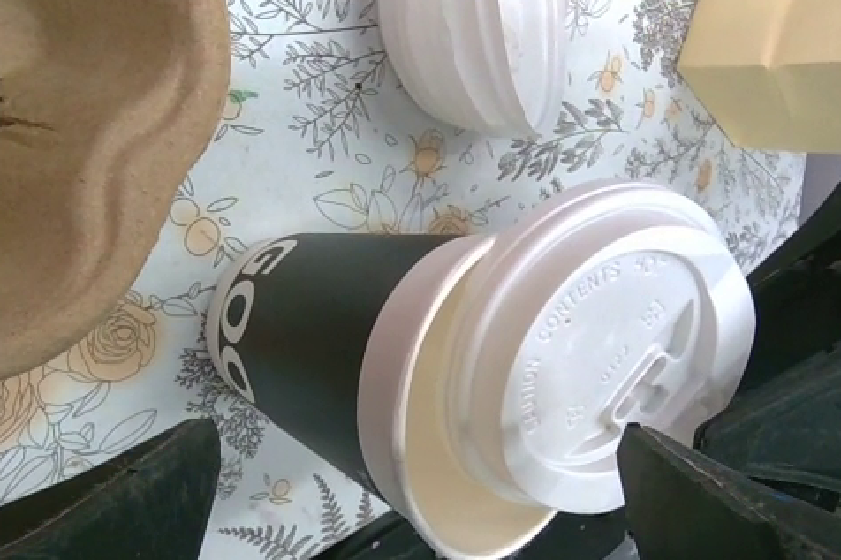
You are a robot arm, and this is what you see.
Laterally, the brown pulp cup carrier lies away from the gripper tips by 8cm to the left.
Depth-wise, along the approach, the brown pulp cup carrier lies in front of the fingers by 6cm.
